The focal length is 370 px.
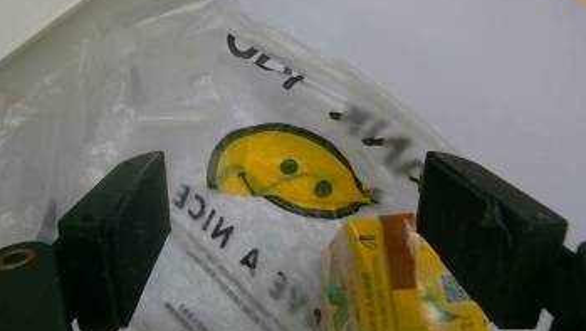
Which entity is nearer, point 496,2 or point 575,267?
point 575,267

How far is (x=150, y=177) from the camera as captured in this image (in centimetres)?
8.7

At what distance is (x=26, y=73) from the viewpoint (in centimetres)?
19.7

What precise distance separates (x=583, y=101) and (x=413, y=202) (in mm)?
149

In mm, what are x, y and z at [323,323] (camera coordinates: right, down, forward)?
(17, 92, 214)

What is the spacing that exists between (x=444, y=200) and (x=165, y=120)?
18.7 centimetres

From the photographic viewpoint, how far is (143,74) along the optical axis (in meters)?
0.232

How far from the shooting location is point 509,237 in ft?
0.236

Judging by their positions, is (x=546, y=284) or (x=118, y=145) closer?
(x=546, y=284)

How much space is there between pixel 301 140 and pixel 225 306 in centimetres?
11.6

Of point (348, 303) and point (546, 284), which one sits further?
point (348, 303)

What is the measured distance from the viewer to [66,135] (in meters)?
0.209

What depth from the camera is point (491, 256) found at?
77mm

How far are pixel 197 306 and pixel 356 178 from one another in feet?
0.413

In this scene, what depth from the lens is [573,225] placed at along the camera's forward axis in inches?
9.26

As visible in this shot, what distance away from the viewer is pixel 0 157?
0.182 meters

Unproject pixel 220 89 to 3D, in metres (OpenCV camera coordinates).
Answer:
(-0.052, -0.054, 0.257)
